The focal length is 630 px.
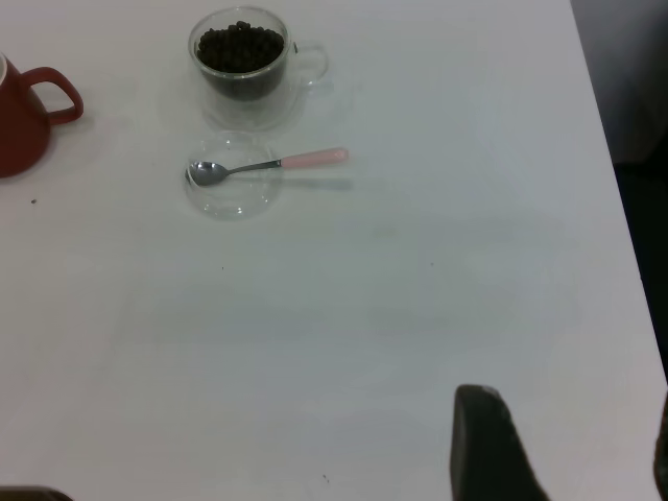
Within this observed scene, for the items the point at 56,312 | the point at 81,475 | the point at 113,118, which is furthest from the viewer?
the point at 113,118

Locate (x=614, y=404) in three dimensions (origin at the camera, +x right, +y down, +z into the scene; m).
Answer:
(0.205, 0.107, 0.460)

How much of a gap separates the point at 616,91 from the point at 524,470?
3.615 feet

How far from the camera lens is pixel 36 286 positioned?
20.24 inches

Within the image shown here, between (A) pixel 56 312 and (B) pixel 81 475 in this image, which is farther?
(A) pixel 56 312

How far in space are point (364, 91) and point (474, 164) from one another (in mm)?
131

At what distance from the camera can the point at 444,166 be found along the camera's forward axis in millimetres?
568

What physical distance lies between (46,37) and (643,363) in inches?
24.89

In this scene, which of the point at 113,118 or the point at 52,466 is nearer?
the point at 52,466

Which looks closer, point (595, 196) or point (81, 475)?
point (81, 475)

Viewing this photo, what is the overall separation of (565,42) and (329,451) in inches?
18.33

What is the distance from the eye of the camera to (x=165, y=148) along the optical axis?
0.582 m

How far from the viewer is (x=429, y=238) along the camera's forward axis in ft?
1.743

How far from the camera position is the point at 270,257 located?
1.722ft

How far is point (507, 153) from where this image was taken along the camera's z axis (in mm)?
574

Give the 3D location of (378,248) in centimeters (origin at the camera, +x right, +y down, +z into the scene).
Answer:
(4.2, -0.6, 52.7)

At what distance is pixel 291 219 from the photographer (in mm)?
543

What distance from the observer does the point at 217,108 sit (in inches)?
23.20

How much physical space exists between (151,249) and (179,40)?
0.248m

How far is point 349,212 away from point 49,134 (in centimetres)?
28.3

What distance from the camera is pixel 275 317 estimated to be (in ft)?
1.633

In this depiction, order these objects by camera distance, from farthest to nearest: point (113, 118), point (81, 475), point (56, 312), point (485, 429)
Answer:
point (113, 118)
point (56, 312)
point (81, 475)
point (485, 429)

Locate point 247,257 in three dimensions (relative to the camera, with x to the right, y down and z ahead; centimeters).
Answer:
(-6.7, 0.1, 52.5)
